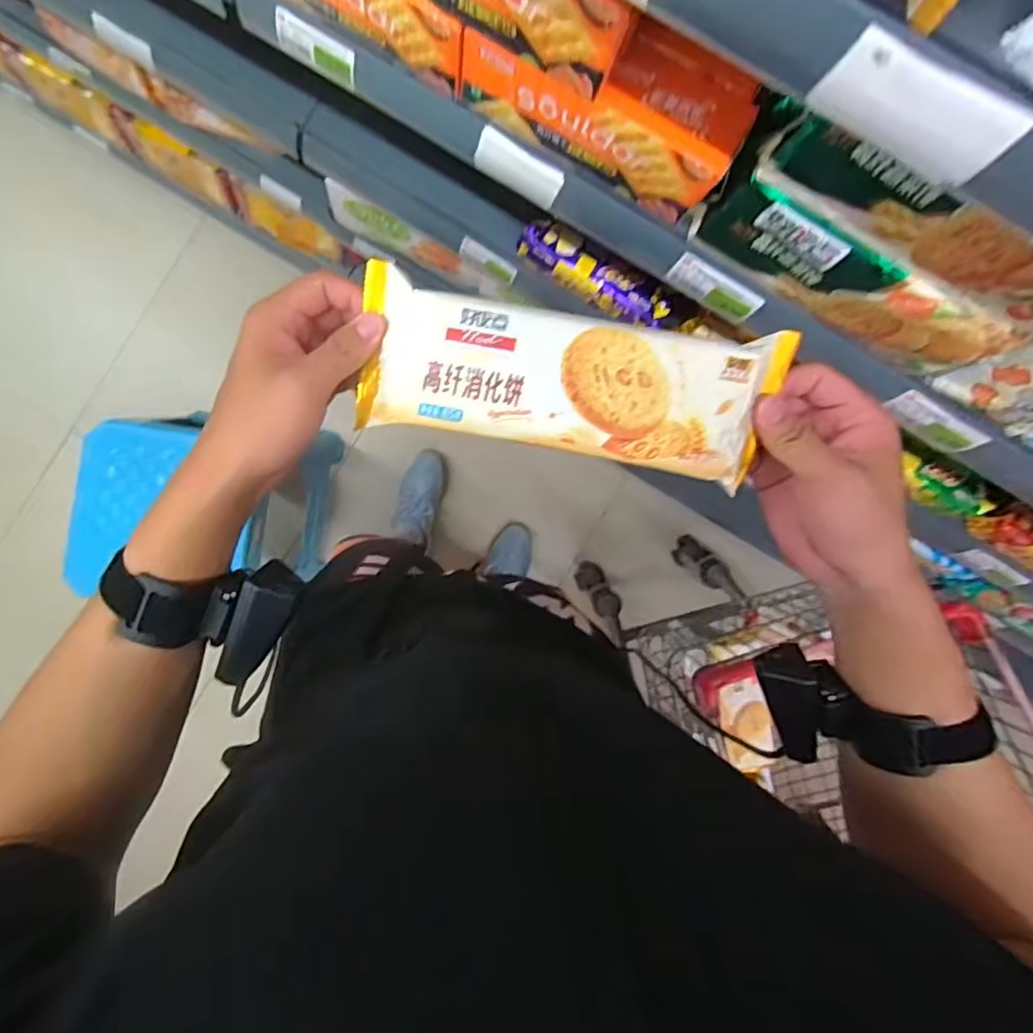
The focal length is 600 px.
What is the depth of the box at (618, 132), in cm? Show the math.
Edges: (462, 31), (725, 177)
Real size ≈ 23.1 cm
Size in the image = √((725 - 462)² + (177 - 31)²) = 301 px
Depth = focal length × real size / size in the image = 600 × 23.1 / 301 = 46.0 cm
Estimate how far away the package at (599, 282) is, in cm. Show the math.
Edges: (522, 234), (678, 325)
Real size ≈ 21.2 cm
Size in the image = √((678 - 522)² + (325 - 234)²) = 181 px
Depth = focal length × real size / size in the image = 600 × 21.2 / 181 = 70.3 cm
